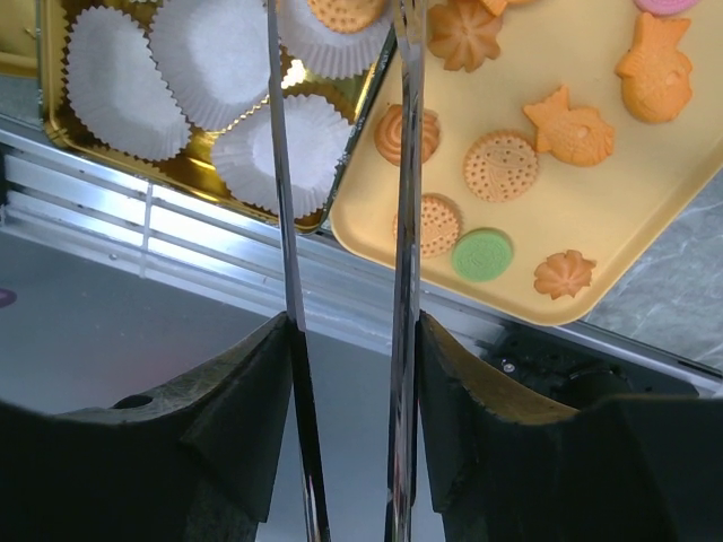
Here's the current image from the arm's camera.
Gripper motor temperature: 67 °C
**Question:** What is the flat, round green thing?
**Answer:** It looks like a green cookie, or a toy one.

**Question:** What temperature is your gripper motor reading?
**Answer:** 67 °C

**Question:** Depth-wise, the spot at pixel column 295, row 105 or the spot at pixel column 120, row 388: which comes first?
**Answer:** spot at pixel column 295, row 105

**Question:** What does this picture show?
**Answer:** It shows my gripper's two long metal prongs over a gold tray of white paper cups and a pale tray of small cookie-like pieces.

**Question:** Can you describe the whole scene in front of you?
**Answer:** I'm looking down past my gripper's two shiny metal prongs at a shiny gold tray holding white fluted paper cups and a pale yellow tray holding cookie-like pieces. The pieces are mostly orange-brown, some round and some shaped like fish or flowers, with a green disc among them. A metal rail runs below the trays, with a plain grey surface beyond it.

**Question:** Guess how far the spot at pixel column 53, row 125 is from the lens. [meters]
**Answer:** 0.257

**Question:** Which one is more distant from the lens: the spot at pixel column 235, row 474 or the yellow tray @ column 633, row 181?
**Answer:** yellow tray @ column 633, row 181

